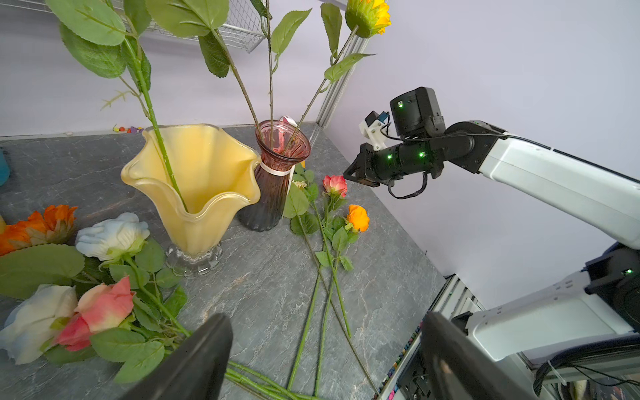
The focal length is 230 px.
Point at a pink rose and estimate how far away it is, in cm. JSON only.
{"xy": [105, 304], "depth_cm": 28.1}
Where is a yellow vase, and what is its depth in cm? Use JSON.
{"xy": [214, 163], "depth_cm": 33.1}
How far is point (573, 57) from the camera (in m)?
0.449
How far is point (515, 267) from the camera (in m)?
0.586
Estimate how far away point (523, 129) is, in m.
0.522
